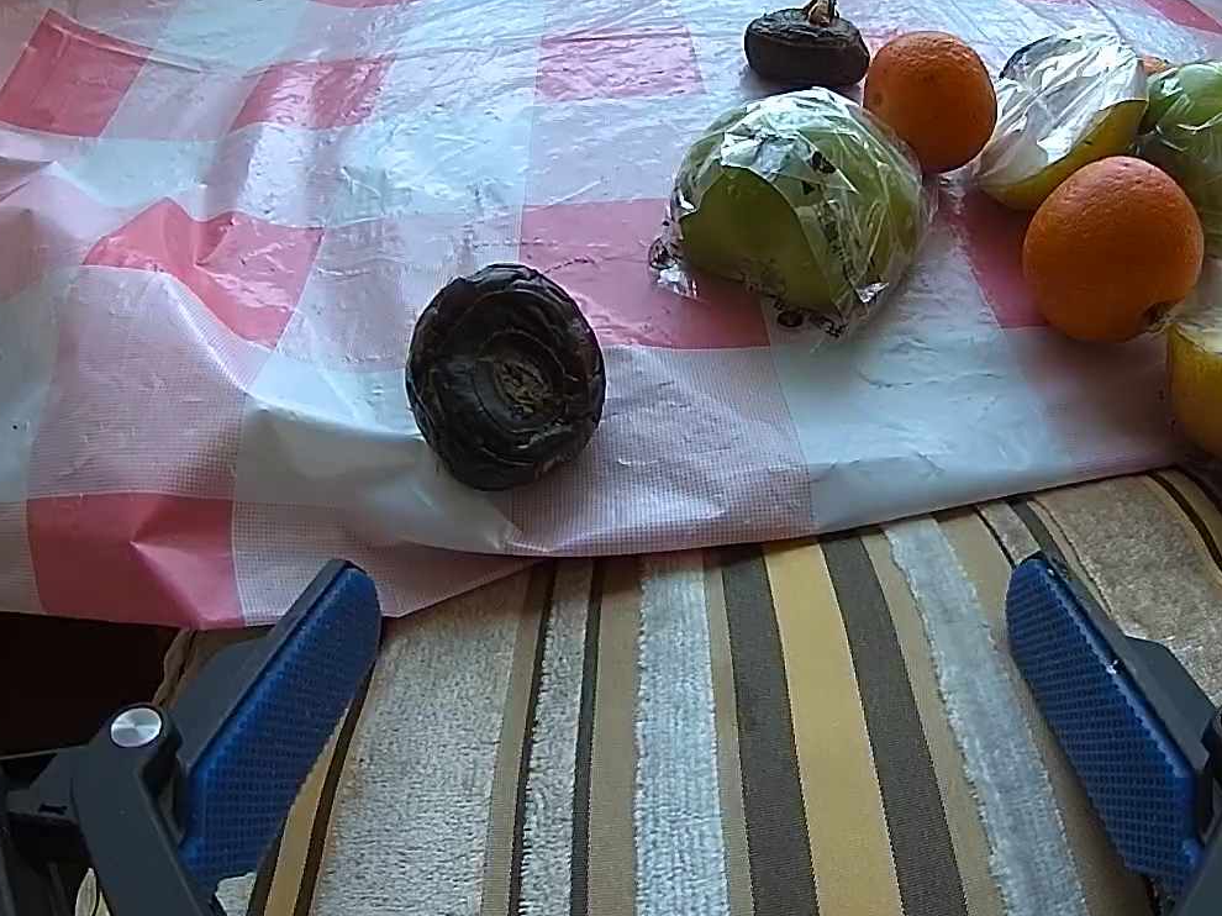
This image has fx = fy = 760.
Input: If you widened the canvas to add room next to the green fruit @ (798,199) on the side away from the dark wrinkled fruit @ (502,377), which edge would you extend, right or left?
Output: right
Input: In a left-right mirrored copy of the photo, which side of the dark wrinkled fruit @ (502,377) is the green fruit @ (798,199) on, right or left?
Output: left
